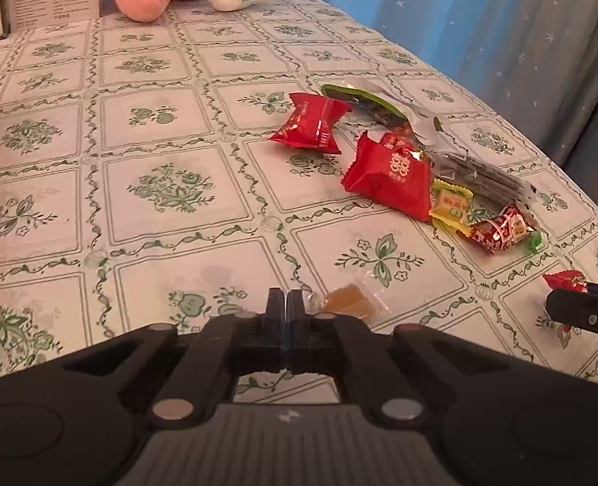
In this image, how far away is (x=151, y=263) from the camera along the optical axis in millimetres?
195

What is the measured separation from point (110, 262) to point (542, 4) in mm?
1177

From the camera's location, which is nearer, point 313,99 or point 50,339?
point 50,339

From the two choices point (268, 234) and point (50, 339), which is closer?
point (50, 339)

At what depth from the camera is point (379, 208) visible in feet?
0.836

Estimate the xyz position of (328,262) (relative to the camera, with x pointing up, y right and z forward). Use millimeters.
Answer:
(-11, 17, 217)

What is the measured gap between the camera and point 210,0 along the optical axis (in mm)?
447

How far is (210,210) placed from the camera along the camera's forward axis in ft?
0.744

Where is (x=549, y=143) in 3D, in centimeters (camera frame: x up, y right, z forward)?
(30.7, 84.2, 108.0)

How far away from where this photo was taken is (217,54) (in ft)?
1.191

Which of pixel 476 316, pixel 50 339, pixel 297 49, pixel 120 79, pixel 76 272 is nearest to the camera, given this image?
pixel 50 339

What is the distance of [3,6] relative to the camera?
1.060 feet

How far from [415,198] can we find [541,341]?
0.410ft

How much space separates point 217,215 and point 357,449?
0.611ft

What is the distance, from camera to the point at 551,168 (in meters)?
0.342

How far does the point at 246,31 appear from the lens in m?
0.429

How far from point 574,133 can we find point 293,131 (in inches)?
47.41

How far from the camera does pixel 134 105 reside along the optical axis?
285 mm

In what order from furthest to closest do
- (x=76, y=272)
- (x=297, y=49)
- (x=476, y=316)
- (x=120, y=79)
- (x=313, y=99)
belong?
(x=297, y=49)
(x=120, y=79)
(x=313, y=99)
(x=476, y=316)
(x=76, y=272)

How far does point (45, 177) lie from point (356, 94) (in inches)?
10.03

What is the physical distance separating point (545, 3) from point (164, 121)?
3.559 ft

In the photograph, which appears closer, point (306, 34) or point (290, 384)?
point (290, 384)

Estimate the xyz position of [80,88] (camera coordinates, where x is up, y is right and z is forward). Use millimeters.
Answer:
(132, -193, 286)
